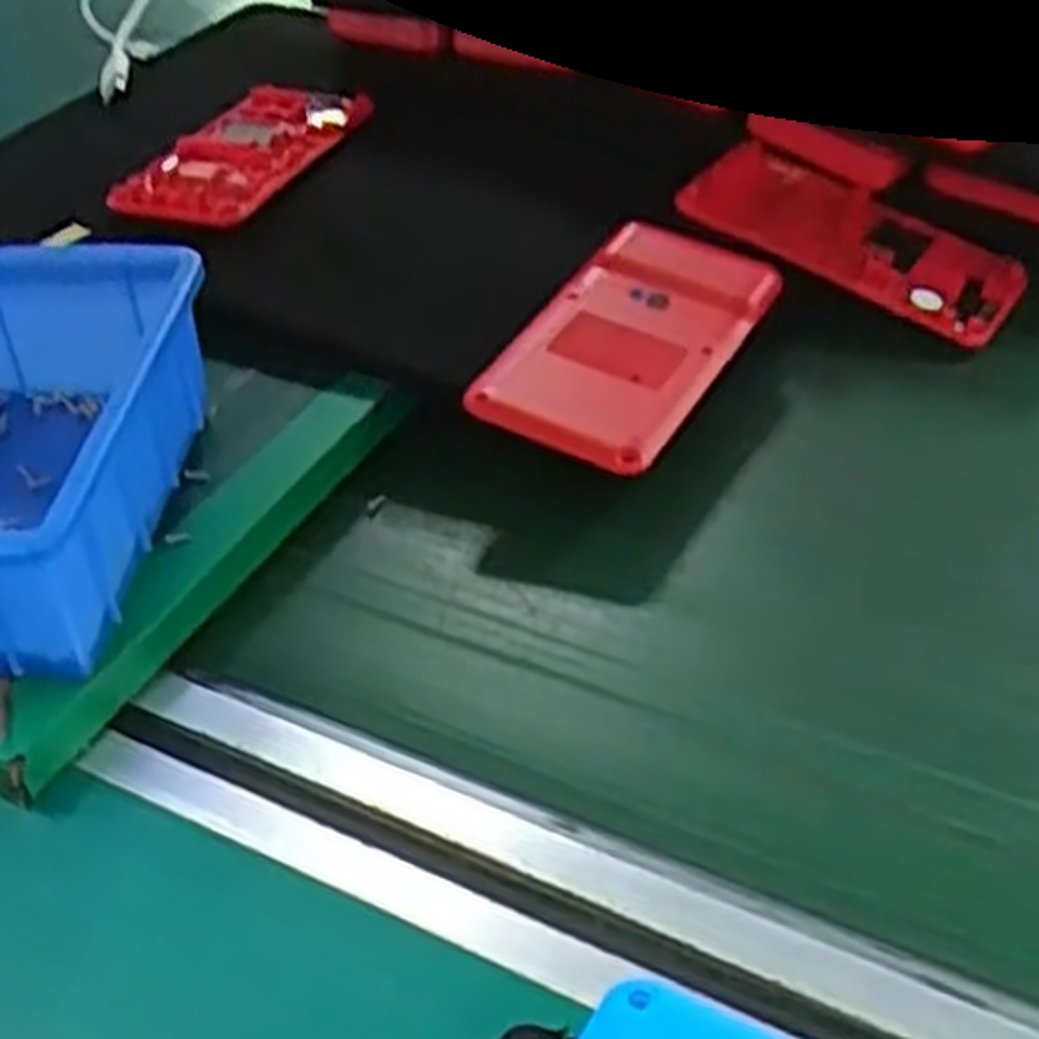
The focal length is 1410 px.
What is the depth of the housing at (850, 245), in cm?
50.8
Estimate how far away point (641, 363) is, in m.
0.454
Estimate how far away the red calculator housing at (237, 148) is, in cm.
57.2
